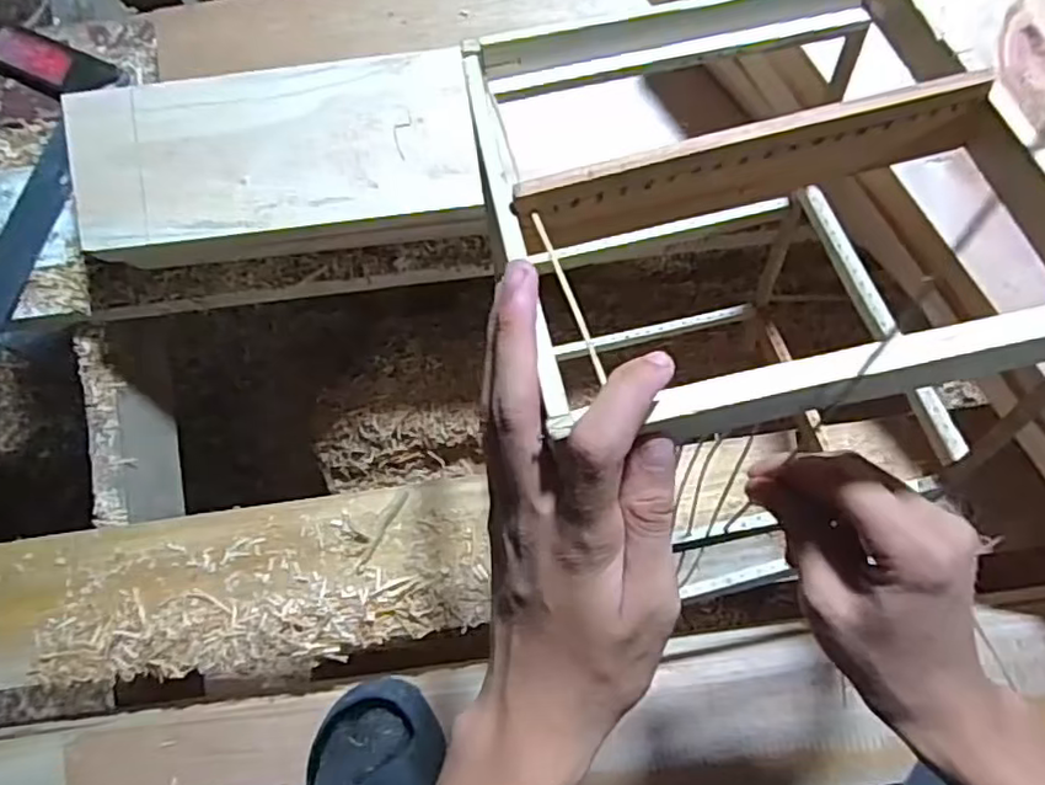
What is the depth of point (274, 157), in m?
0.542
